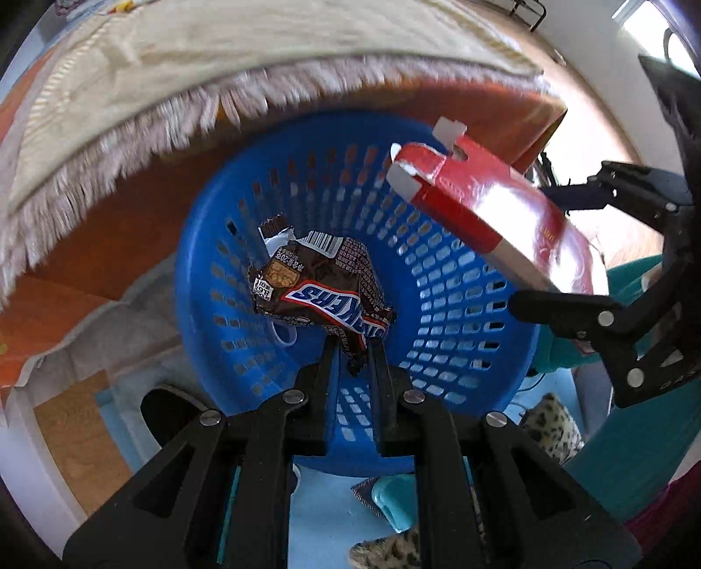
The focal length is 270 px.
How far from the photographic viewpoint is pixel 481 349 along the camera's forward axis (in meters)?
0.21

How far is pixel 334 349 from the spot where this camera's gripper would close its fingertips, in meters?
0.03

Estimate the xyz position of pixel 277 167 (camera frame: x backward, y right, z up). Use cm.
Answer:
(-19.1, -5.8, 8.4)

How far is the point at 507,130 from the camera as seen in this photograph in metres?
0.26

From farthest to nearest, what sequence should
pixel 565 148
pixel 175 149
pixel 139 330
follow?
pixel 565 148 → pixel 139 330 → pixel 175 149

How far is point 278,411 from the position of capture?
70 millimetres

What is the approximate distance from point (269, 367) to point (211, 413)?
0.576 feet

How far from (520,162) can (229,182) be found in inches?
16.18

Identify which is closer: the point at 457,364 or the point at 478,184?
the point at 478,184

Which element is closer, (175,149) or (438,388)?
(175,149)

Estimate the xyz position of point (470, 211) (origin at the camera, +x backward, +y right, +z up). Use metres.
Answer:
(-0.095, 0.046, 0.025)

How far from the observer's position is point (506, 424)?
0.06 m

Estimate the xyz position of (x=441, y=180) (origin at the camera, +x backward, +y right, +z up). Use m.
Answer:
(-0.098, 0.035, 0.038)

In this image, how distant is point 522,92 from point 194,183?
0.998 feet

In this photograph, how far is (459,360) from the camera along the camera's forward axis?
22.5 cm

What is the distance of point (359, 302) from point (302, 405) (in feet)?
0.18

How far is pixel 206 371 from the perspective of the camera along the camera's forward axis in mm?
121

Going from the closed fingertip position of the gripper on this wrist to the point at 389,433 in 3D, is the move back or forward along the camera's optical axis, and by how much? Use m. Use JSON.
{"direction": "back", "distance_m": 0.063}

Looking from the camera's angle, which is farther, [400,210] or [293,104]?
[400,210]

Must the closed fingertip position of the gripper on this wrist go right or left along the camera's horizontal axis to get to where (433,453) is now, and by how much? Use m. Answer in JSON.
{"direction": "right", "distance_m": 0.020}

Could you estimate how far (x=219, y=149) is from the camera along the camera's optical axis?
13.7 centimetres

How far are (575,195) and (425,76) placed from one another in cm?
12.3

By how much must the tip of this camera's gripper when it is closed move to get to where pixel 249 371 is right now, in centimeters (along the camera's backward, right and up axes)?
(-4.3, -7.3, -3.3)

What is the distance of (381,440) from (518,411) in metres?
0.53

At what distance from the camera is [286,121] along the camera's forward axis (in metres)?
0.15

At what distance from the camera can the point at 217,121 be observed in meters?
0.10

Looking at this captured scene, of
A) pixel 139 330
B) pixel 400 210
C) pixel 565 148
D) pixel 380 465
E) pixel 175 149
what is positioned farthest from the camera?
pixel 565 148
